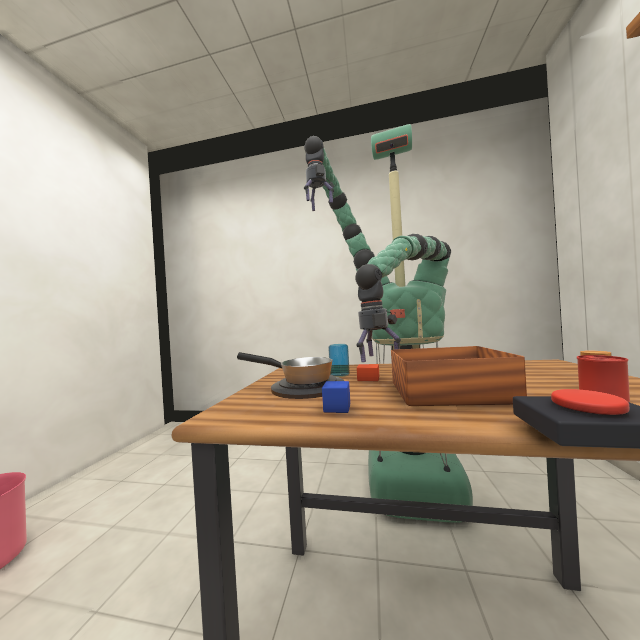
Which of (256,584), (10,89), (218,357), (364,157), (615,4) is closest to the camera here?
(256,584)

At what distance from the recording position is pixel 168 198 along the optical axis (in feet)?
9.017

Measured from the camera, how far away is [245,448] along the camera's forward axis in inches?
71.76

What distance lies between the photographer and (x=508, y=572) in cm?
85.8

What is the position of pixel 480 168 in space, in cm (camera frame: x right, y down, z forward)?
(137.4, -129.7, 214.9)

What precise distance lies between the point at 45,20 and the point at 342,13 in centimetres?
160.8

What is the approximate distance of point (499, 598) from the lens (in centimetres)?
78.3

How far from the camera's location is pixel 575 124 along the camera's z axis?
150.4 cm

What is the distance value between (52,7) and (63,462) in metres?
2.532

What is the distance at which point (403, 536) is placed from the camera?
1022 millimetres

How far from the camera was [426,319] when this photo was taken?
45.06 inches

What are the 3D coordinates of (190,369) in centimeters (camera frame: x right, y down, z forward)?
(-140.6, 53.7, 272.5)

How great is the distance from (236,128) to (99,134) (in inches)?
40.12

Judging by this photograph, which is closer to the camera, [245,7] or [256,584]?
[256,584]

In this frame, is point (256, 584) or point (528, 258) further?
point (528, 258)

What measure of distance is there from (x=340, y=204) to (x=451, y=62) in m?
1.439

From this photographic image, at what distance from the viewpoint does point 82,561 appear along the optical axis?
3.272 ft

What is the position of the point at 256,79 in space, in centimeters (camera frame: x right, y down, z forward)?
(-44.3, -167.8, 175.2)

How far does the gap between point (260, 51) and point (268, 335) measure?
208.5 centimetres

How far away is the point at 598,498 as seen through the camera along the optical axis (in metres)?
1.158

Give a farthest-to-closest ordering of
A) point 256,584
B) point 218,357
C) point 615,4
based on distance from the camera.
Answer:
point 218,357 → point 615,4 → point 256,584

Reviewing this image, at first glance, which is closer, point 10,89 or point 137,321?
point 10,89

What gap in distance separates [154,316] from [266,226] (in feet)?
4.441
